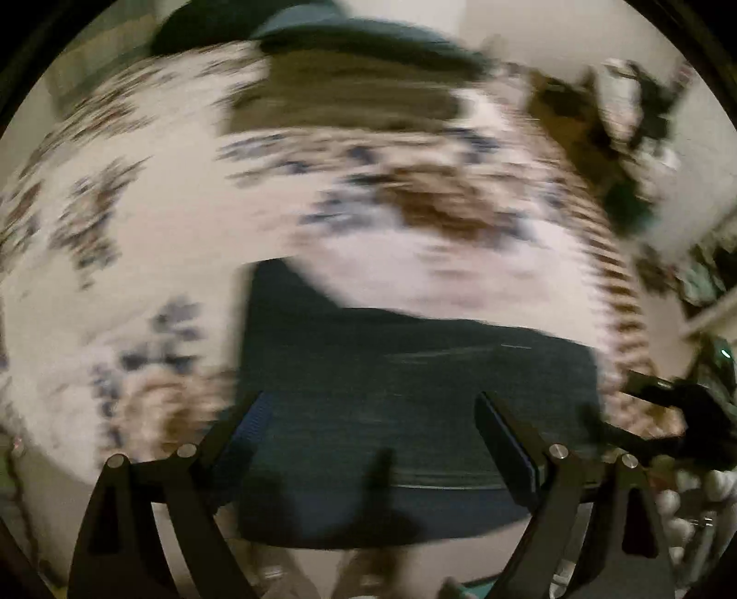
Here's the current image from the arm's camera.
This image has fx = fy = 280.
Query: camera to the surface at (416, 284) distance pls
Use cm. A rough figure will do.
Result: 27
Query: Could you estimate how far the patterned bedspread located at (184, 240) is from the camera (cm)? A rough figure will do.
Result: 25
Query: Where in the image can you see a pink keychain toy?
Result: pink keychain toy not found
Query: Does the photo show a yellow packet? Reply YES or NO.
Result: NO
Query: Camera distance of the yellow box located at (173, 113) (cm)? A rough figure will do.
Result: not in frame
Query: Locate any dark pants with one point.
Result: (406, 406)
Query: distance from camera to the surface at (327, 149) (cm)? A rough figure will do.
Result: 33
